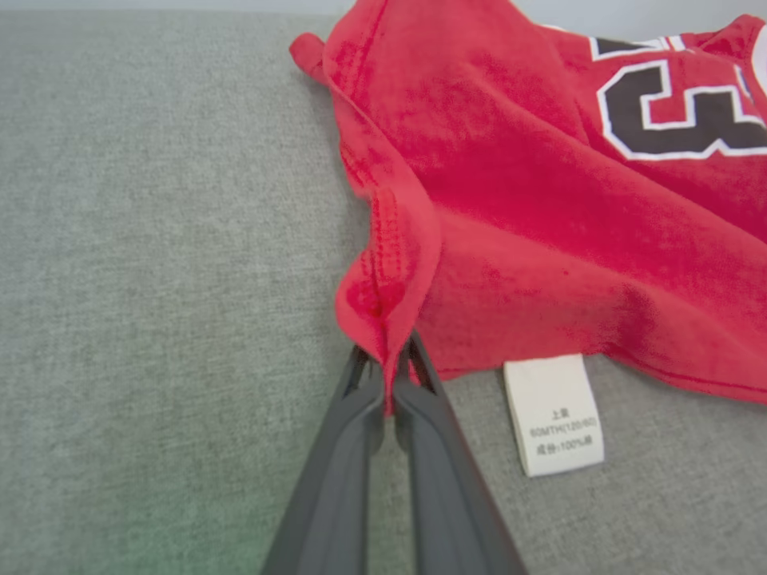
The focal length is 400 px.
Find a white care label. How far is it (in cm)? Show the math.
Pixel: (555, 414)
Opposite edges: (543, 358), (566, 470)
Apparent span = sqrt((566 - 543)^2 + (470 - 358)^2) = 114 px
Physical span: about 2.9 cm
Distance = focal length * physical span / apparent span = 400 * 2.9 / 114 = 10.2 cm
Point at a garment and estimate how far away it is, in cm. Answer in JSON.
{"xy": [622, 218], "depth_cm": 13.5}
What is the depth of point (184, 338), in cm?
10.4
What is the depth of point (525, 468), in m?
0.101
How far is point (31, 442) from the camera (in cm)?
8.6
